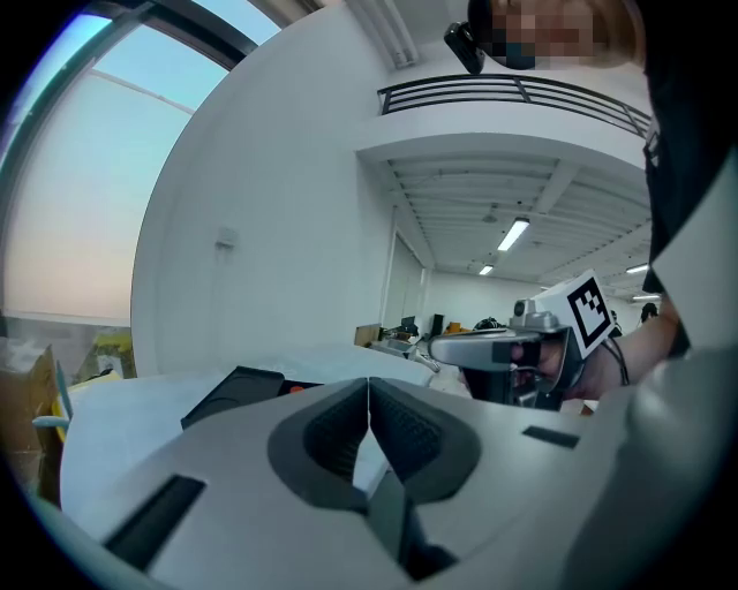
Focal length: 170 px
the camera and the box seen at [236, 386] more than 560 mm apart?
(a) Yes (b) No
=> b
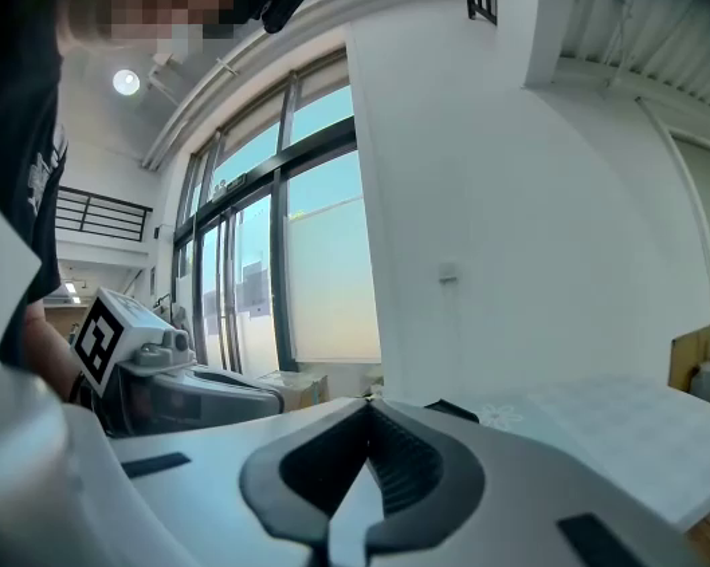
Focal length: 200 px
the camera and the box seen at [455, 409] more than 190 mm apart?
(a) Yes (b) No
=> a
